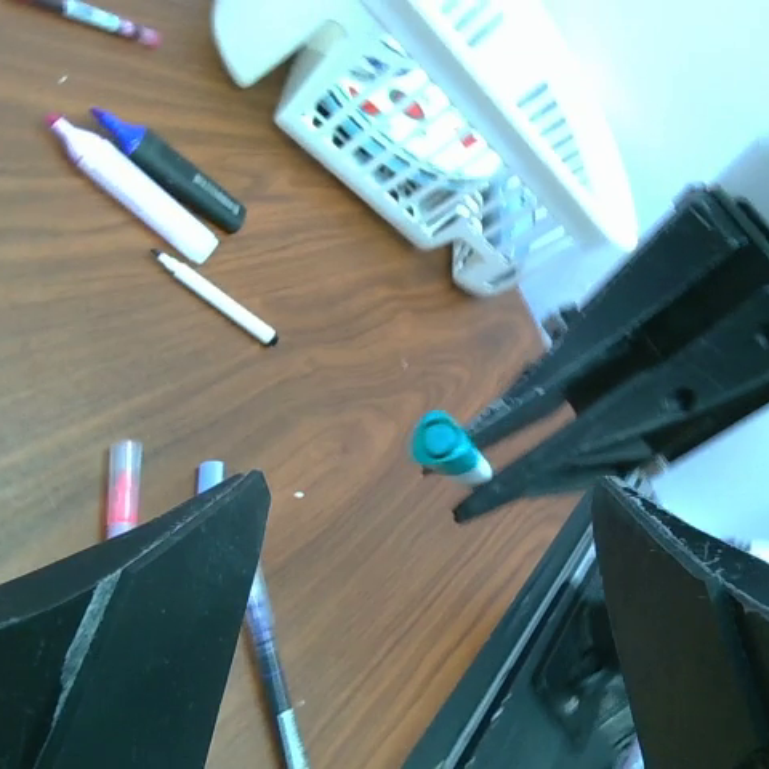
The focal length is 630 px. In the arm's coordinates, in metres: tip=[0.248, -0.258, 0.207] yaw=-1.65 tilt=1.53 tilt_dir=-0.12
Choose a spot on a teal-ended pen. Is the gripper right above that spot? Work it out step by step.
Teal-ended pen: pixel (279, 705)
Where the gripper would land: (84, 651)
Gap right in the picture ≈ 0.093 m
Gap up in the picture ≈ -0.007 m
Picture right, in the arm's axes = (cos(yaw), sin(yaw)) = (cos(-1.65), sin(-1.65)) = (-0.079, -0.997)
Picture up, in the arm's axes = (-sin(yaw), cos(yaw)) = (0.997, -0.079)
Move = gap right × picture right + gap up × picture up = 0.093 × (-0.079, -0.997) + (-0.007) × (0.997, -0.079) = (-0.014, -0.092) m
New position = tip + move = (0.248, -0.258) + (-0.014, -0.092) = (0.234, -0.350) m
Distance to move = √((-0.014)² + (-0.092)²) = 0.093 m
Lined up (within 0.02 m)? 0.093 ≥ 0.02, so no
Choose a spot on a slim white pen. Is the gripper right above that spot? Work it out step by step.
Slim white pen: pixel (186, 276)
Where the gripper would land: (84, 651)
Gap right in the picture ≈ -0.020 m (measured parallel to the ground, though from here the point appears right of the landing spot)
Gap up in the picture ≈ 0.200 m
Picture right, in the arm's axes = (cos(yaw), sin(yaw)) = (cos(-1.65), sin(-1.65)) = (-0.079, -0.997)
Picture up, in the arm's axes = (-sin(yaw), cos(yaw)) = (0.997, -0.079)
Move = gap right × picture right + gap up × picture up = -0.020 × (-0.079, -0.997) + 0.200 × (0.997, -0.079) = (0.201, 0.004) m
New position = tip + move = (0.248, -0.258) + (0.201, 0.004) = (0.449, -0.254) m
Distance to move = √(0.201² + 0.004²) = 0.201 m
Lined up (within 0.02 m)? 0.201 ≥ 0.02, so no
